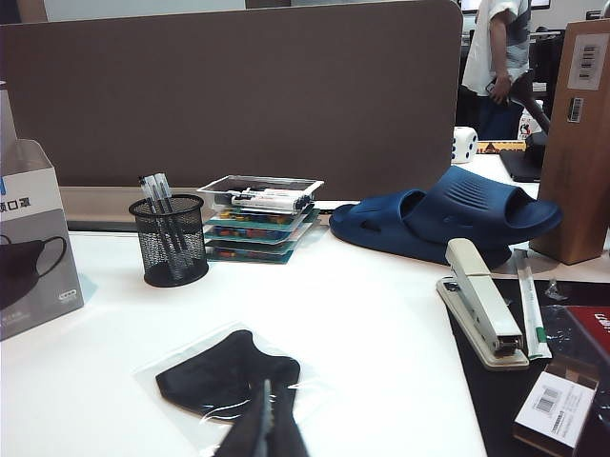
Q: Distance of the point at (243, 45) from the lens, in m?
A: 0.715 m
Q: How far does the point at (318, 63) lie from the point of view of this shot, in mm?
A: 707 mm
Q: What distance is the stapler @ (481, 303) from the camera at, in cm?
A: 40.1 cm
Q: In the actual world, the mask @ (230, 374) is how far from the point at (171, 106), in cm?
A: 54.8 cm
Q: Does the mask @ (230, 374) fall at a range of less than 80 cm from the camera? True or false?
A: True
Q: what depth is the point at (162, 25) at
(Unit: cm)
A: 72.4 cm
